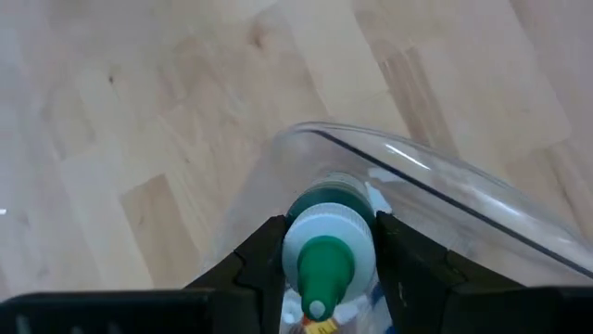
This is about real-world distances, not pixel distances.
Point (149, 261) from point (276, 199), distance?
Around 122 millimetres
How far is point (276, 199) from where the picture was taken?
Around 226 millimetres
Give me the range from the camera to point (149, 261).
Around 248 millimetres
Looking at this photo, what's the depth of point (108, 96)?
Around 251 millimetres
How far is point (48, 262) located from point (108, 96)?
Around 158 millimetres
